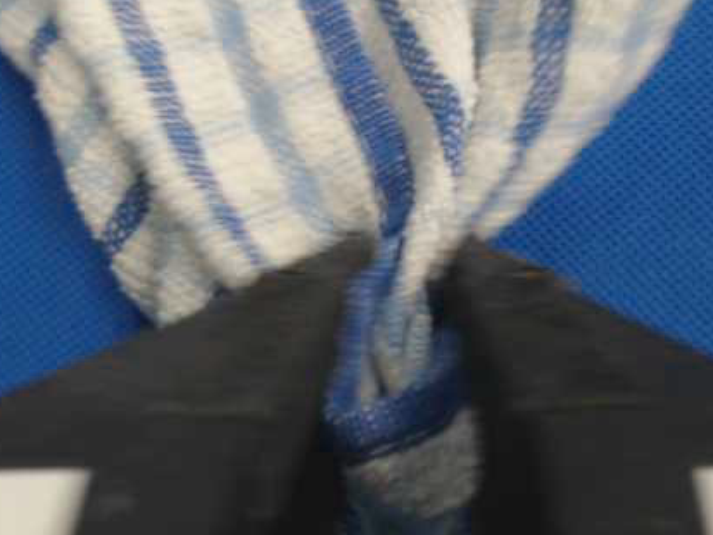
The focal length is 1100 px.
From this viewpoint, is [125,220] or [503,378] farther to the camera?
[125,220]

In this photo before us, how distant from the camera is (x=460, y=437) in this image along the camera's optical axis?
134mm

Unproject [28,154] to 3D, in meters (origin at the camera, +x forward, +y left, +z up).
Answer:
(0.171, 0.051, 0.017)

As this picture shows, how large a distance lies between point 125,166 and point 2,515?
8.5 cm

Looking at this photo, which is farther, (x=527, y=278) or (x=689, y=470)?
(x=527, y=278)

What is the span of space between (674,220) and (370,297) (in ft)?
0.17

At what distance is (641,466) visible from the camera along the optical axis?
0.09m

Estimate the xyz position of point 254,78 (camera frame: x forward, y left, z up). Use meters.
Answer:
(0.150, 0.014, 0.026)

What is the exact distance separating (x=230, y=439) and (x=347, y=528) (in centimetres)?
5.2

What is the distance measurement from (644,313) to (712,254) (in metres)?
0.01

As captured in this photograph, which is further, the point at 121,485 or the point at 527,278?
the point at 527,278

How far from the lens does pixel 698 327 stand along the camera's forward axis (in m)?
0.15

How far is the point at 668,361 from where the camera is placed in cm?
10.3

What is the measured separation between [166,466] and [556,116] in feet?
0.24

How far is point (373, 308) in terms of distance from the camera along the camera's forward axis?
13.4 centimetres

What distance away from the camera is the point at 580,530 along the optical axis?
0.269ft

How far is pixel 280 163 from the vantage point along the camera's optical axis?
0.484 feet

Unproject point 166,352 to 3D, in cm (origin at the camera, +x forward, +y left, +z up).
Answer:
(10.6, 1.8, -0.8)

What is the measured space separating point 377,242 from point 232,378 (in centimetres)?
4.6

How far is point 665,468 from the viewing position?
0.09 meters

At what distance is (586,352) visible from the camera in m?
0.11
